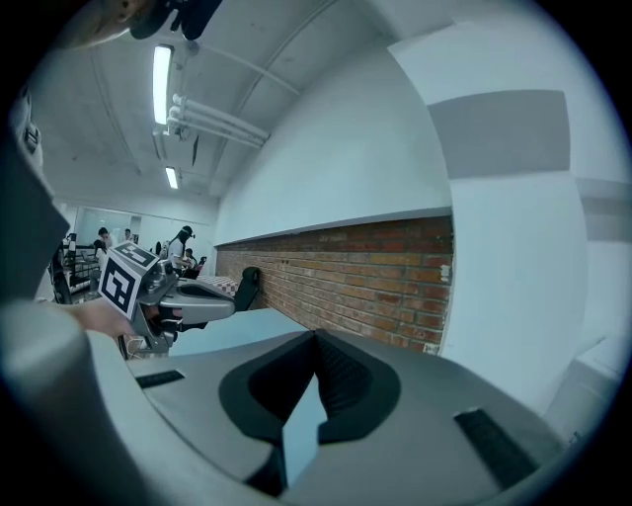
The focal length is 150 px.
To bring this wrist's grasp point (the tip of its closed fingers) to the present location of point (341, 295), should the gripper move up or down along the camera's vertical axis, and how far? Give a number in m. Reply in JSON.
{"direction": "down", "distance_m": 0.179}

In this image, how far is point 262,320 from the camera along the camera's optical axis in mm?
976

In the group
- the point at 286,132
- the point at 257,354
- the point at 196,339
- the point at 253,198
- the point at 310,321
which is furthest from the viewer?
the point at 253,198

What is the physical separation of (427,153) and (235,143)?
2882mm

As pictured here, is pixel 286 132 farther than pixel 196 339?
Yes

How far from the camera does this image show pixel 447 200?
349mm

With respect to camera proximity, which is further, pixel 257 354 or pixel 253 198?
pixel 253 198

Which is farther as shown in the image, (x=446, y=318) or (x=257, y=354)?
(x=446, y=318)

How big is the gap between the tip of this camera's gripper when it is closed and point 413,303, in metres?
0.580

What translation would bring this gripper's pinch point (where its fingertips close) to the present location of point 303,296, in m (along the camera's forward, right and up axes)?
(0.879, -0.077, -0.257)

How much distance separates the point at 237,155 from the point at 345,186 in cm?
285.6

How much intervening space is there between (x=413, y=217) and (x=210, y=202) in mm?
5512

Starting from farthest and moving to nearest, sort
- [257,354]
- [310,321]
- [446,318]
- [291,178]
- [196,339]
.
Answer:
1. [291,178]
2. [310,321]
3. [196,339]
4. [446,318]
5. [257,354]

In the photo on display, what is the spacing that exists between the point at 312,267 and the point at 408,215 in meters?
0.631

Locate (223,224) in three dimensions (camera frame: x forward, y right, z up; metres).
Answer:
(2.966, -2.042, 0.588)

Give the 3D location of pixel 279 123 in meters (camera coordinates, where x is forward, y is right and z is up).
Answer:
(1.418, -0.427, 1.520)

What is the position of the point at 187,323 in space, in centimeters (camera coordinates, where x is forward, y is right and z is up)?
(15.3, -17.5, -9.8)

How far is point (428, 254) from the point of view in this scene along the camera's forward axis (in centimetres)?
48.9

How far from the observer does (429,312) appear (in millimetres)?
459

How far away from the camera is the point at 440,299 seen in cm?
43.5

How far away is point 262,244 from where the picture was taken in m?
1.571

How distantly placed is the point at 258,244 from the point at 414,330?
5.333 feet

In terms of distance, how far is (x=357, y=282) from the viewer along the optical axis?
70.4 cm

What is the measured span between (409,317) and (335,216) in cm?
53.7

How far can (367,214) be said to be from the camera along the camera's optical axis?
55.4 centimetres

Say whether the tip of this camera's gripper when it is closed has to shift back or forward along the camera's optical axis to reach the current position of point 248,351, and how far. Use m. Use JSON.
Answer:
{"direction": "back", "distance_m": 0.042}

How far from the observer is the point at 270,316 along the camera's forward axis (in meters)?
1.065
